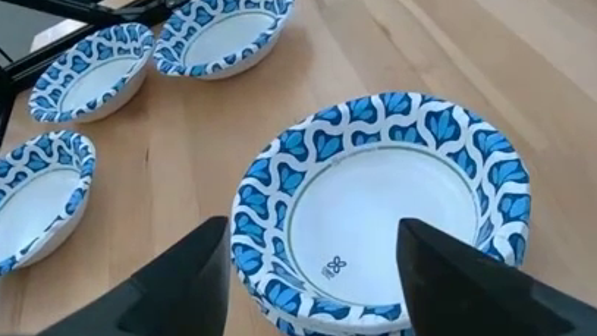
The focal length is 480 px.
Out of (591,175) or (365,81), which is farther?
(365,81)

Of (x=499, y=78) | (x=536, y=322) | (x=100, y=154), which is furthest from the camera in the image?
(x=100, y=154)

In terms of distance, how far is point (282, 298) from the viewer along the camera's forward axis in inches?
10.44

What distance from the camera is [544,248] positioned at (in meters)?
0.315

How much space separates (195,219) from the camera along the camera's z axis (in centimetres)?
43.3

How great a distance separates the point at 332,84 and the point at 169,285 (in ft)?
1.429

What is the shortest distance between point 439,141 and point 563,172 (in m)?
0.096

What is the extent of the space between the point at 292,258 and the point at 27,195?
38.0 cm

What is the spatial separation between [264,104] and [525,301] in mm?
452

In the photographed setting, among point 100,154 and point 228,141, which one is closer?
point 228,141

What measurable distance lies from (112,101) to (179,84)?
8.5cm

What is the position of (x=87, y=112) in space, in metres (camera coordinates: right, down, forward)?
(-0.251, -0.066, 0.549)

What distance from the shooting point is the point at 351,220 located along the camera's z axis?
341 mm

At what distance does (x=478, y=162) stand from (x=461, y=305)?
9.37 inches

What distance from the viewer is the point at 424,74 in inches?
17.88

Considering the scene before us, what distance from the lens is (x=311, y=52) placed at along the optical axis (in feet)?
1.775

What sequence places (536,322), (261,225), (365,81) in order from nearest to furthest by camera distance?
(536,322) < (261,225) < (365,81)

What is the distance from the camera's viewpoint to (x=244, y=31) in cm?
60.7

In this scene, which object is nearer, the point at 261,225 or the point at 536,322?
the point at 536,322

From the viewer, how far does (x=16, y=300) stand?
444 mm

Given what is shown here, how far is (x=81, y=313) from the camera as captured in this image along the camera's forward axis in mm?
62

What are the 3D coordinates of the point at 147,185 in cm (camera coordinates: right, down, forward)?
(-15.8, 1.8, 48.7)

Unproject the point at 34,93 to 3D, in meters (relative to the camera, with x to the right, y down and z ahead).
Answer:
(-0.358, -0.102, 0.620)
